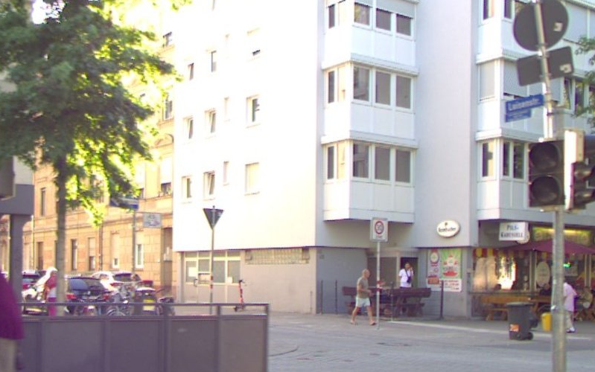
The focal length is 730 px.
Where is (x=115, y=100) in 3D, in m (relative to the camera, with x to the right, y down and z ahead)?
(-3.03, -1.40, 12.12)

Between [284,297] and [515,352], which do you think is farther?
[284,297]

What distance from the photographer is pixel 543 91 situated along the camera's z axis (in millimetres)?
9925

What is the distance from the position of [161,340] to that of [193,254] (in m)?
26.2

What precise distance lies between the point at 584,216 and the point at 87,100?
24374mm

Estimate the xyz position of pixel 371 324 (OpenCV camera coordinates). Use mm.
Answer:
(2063, 3801, 21604)

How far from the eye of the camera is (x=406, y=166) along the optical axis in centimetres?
2957

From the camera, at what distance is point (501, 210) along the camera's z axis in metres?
27.7

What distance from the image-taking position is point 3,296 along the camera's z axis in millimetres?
6228

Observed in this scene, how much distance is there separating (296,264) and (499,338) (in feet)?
36.6

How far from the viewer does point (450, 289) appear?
28.1 metres

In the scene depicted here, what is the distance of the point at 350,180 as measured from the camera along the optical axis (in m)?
27.5

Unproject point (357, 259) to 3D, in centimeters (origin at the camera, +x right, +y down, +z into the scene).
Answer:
(224, 275, 2945)

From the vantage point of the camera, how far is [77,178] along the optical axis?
1401cm

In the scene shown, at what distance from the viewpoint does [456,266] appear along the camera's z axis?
27947 millimetres

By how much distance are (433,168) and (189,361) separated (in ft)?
71.7

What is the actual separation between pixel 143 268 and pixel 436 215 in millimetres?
15430

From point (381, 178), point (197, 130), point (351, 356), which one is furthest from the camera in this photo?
point (197, 130)

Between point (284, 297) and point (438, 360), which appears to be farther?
point (284, 297)

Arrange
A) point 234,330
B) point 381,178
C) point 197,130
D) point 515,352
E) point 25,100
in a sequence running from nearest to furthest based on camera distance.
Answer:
point 234,330 < point 25,100 < point 515,352 < point 381,178 < point 197,130

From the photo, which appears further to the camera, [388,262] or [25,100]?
[388,262]

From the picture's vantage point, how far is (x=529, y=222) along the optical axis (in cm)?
3085

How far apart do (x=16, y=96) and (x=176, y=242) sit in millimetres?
23312
